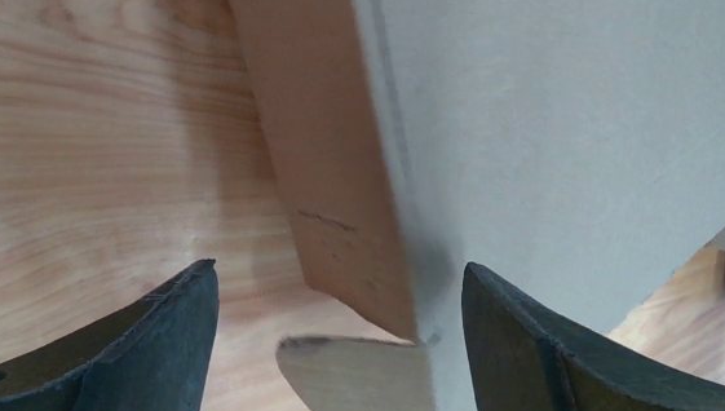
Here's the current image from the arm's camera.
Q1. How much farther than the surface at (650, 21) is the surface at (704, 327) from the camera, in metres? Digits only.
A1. 0.238

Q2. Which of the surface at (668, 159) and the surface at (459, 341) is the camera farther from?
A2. surface at (668, 159)

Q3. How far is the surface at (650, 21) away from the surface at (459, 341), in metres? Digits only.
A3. 0.137

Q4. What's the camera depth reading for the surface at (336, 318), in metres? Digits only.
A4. 0.243

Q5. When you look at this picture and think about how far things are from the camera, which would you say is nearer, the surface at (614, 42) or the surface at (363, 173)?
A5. surface at (363, 173)

